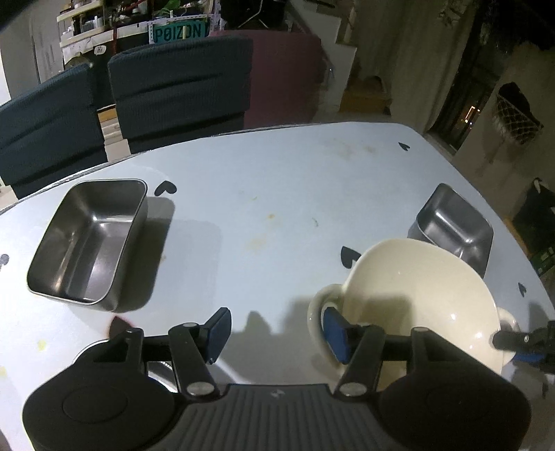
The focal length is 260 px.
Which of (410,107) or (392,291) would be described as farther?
(410,107)

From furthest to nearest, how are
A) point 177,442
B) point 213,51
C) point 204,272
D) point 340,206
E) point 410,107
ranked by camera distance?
point 410,107, point 213,51, point 340,206, point 204,272, point 177,442

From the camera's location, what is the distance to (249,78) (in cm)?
59.8

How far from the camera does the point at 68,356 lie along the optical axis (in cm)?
16.1

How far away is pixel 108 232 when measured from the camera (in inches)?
9.38

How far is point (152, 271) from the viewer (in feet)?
0.732

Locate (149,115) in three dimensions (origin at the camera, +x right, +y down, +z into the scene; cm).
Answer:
(-33.2, -36.2, 54.5)

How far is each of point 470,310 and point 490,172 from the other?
212.2cm

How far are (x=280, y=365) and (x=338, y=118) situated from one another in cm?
238.5

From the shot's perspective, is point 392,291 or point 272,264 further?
point 272,264

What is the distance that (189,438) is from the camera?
42 mm

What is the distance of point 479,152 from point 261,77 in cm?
179.4

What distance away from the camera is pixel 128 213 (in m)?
0.244

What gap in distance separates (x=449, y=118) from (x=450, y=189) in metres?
2.485

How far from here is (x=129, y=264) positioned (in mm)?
210

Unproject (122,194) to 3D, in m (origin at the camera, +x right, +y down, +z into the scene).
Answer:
(-0.158, -0.061, 0.228)

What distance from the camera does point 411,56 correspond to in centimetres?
172.0

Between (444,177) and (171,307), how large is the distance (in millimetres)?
474

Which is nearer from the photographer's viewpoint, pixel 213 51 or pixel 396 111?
pixel 213 51

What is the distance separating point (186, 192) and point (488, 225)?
0.383m

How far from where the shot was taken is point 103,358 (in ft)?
0.226

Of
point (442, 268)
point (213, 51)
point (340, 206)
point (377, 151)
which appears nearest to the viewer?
point (442, 268)

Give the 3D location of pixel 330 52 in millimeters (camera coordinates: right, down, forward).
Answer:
(427, -1592, 1566)
